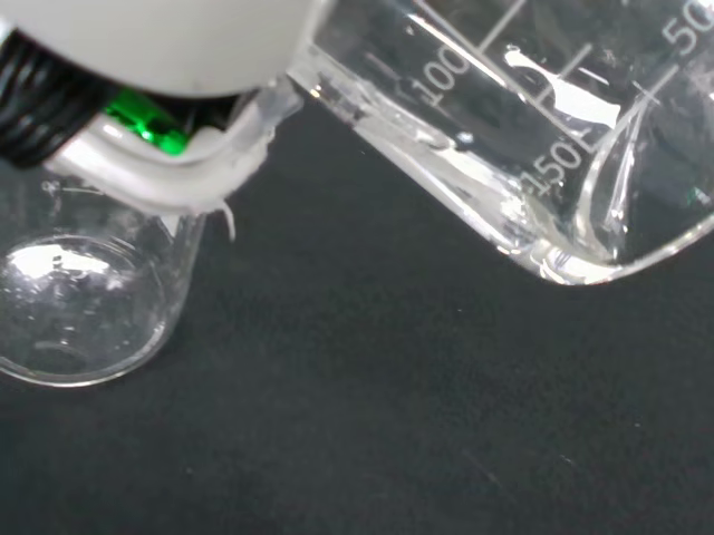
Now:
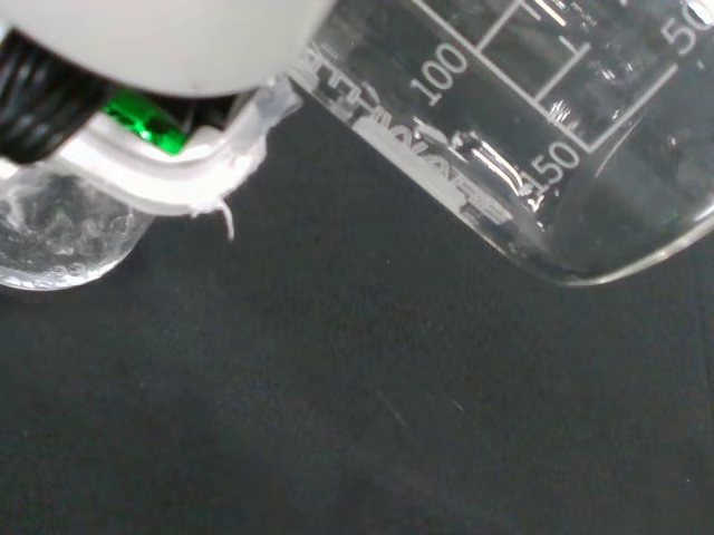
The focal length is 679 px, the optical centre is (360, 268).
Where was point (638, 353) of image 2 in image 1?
out of view
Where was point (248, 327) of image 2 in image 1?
[304, 396]
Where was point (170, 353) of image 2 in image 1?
[219, 434]
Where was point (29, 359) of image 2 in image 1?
[68, 455]
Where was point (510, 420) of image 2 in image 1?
[637, 471]
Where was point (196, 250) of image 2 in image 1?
[242, 323]
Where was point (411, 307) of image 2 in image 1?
[492, 354]
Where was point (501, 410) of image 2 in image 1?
[624, 460]
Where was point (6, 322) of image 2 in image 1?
[44, 420]
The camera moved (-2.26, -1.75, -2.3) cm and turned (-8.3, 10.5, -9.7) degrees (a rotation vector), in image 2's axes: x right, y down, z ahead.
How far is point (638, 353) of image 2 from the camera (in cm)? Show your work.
In image 1: out of view, so can't triangulate
Depth by eye ≈ 37.4 cm
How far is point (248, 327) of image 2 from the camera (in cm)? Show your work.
In image 1: (304, 396)
Lens distortion: small
With the camera's turn undone = (304, 396) rotated by (8.3, -10.5, 9.7) degrees = (165, 277)
Parallax in x = 165 − 248 = -83 px
Pixels from centre = 165 − 360 = -195 px
Depth = (focal length × move right − pixels from centre × move ahead) ÷ parallax = (679 × (-2.26) − (-195) × (-2.3)) ÷ (-83) = (-1534.54 − 448.5) ÷ (-83) = -1983.04 ÷ (-83) = 23.9 cm
